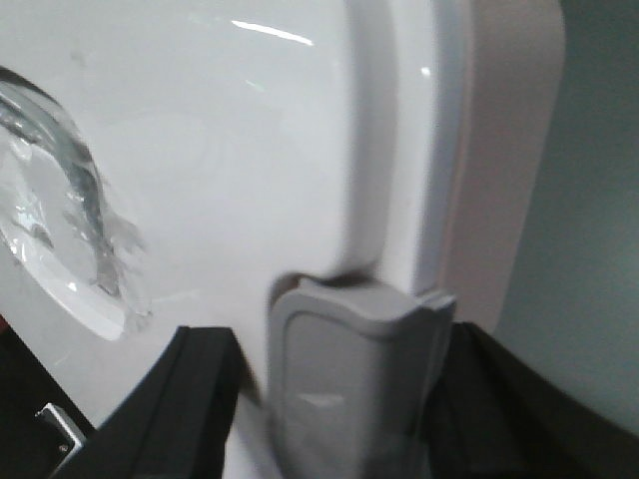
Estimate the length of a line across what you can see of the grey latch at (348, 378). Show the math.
Physical size: about 3.3 cm
Opposite edges: (267, 377), (434, 381)
Size in the image = sqrt((434 - 267)^2 + (381 - 377)^2) = 167 px
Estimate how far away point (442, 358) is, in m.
0.092
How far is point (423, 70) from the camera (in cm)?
7.4
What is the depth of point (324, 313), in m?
0.085
